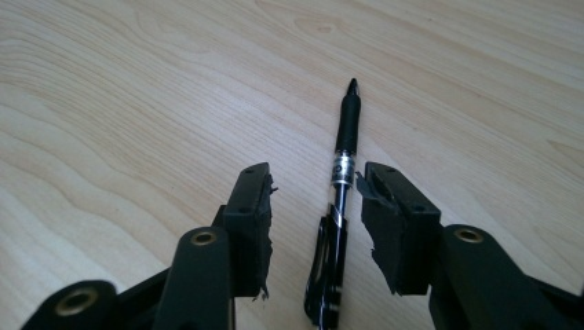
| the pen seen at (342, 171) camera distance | 0.16 m |
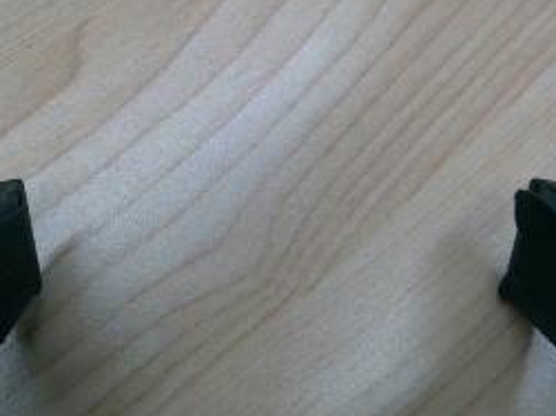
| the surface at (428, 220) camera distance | 0.10 m |
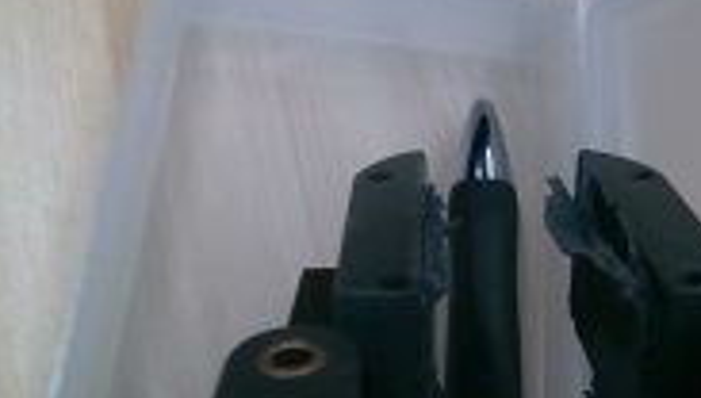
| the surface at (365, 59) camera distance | 0.15 m |
